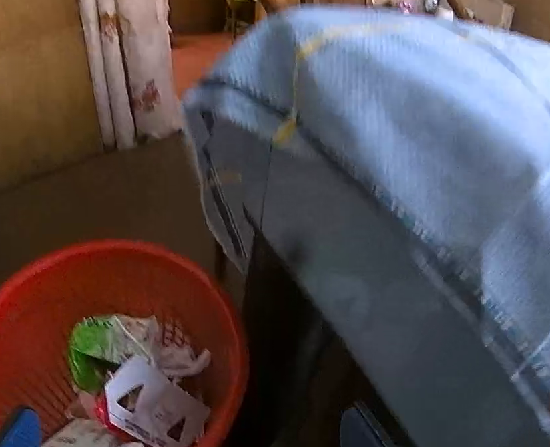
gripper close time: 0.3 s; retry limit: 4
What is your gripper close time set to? 0.3 s
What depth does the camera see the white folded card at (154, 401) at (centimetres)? 27 centimetres
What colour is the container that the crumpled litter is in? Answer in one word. Red
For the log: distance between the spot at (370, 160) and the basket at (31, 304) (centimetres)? 29 centimetres
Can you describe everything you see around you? A round red bin holding crumpled litter, including something green and some white pieces, stands on a dark floor at the lower left. To the right is a dark-sided piece of furniture with light blue cloth draped over its top. Behind them are a brownish panel and a pale, patterned vertical strip.
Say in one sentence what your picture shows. It shows a red bin with litter in it beside a dark piece of furniture covered with light blue cloth.
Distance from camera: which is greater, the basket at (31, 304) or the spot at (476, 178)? the basket at (31, 304)
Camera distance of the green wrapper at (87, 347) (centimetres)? 27 centimetres
